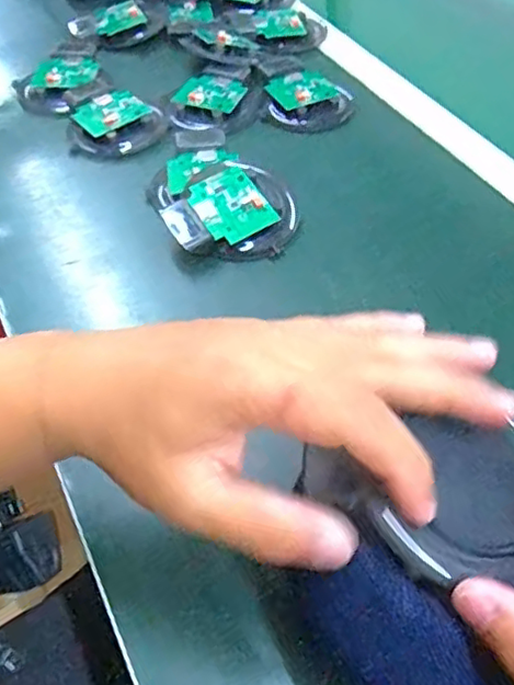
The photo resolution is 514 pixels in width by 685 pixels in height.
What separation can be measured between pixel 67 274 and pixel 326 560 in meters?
0.320

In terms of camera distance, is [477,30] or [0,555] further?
[477,30]

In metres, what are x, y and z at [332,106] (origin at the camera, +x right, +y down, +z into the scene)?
(0.072, -0.223, 0.606)

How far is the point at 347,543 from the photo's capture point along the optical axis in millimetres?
242

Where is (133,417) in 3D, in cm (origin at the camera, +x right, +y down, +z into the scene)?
(-4.7, 2.8, 25.0)

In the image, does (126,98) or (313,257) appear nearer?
(313,257)

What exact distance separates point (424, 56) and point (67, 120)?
0.645 metres

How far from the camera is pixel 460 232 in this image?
515mm

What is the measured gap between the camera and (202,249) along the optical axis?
0.488m

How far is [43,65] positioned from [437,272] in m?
0.449

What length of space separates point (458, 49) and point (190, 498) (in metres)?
0.935

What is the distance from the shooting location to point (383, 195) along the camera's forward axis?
1.756 feet

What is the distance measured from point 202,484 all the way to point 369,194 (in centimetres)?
35.8

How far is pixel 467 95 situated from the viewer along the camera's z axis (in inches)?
38.04

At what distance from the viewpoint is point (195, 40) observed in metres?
0.661

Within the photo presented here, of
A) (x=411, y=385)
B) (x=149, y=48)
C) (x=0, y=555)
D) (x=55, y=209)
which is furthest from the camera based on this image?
(x=149, y=48)

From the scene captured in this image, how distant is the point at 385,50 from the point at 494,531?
989mm

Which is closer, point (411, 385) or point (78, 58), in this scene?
point (411, 385)

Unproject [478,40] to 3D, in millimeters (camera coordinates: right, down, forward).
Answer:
(327, -446, 937)

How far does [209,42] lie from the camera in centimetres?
65.3

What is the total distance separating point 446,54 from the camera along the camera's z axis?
97.8cm

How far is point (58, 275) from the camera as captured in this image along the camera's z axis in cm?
48.1

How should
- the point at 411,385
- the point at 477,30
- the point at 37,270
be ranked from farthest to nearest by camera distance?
the point at 477,30 → the point at 37,270 → the point at 411,385
